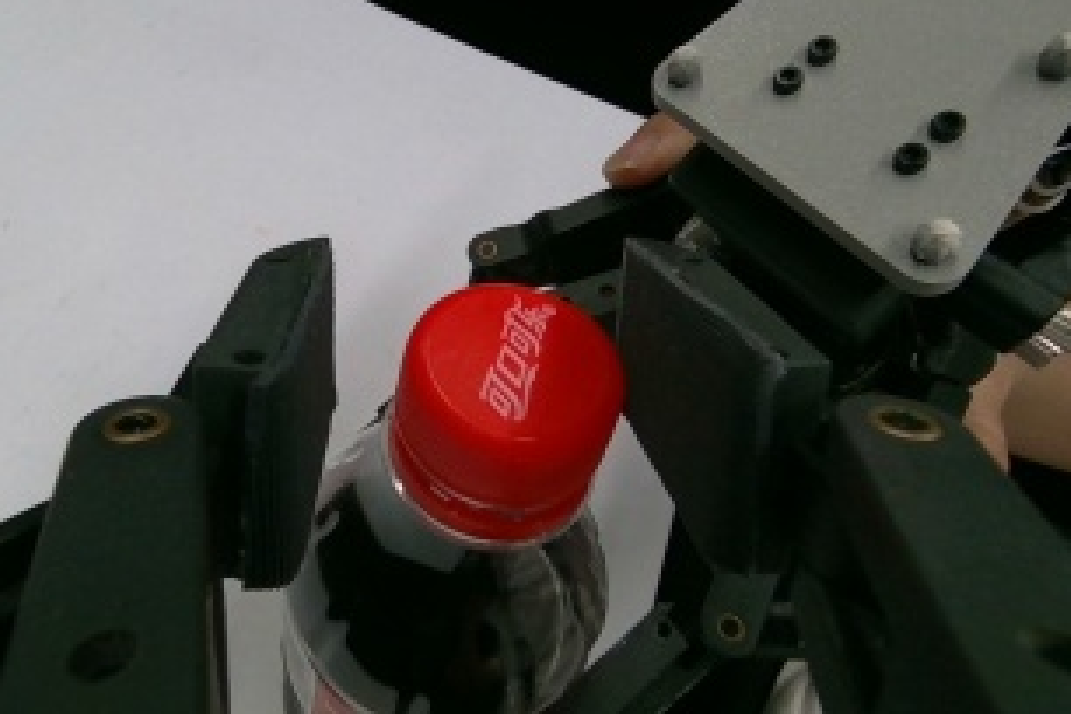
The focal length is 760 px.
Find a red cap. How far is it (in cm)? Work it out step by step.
Pixel: (505, 407)
Edges: (462, 533), (541, 294)
Size in the image = √((541 - 462)² + (533 - 294)²) = 252 px
True size ≈ 3.9 cm
Distance from the camera = focal length · true size / size in the image = 760 · 3.9 / 252 = 11.8 cm
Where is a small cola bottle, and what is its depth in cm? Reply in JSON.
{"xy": [446, 593], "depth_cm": 12.2}
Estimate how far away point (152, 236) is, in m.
0.35
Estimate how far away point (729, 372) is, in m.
0.08
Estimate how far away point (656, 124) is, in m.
0.17
